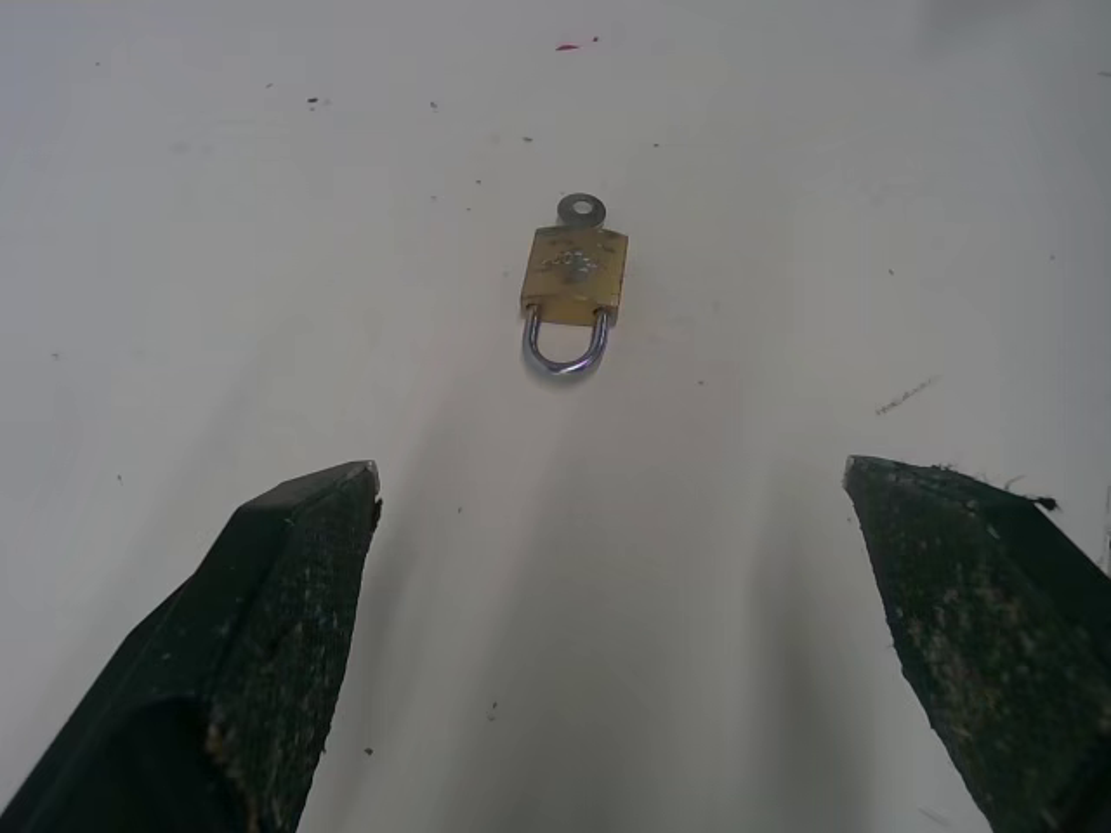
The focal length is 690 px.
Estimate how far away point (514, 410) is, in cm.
16.2
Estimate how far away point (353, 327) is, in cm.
17.7
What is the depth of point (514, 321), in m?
0.173
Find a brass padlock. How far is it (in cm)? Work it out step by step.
Position in the image: (577, 261)
Endpoints: (525, 277), (619, 292)
Apparent span = sqrt((619 - 525)^2 + (292 - 277)^2) = 95 px
Physical span ≈ 2.3 cm
Depth = focal length * physical span / apparent span = 690 * 2.3 / 95 = 16.7 cm
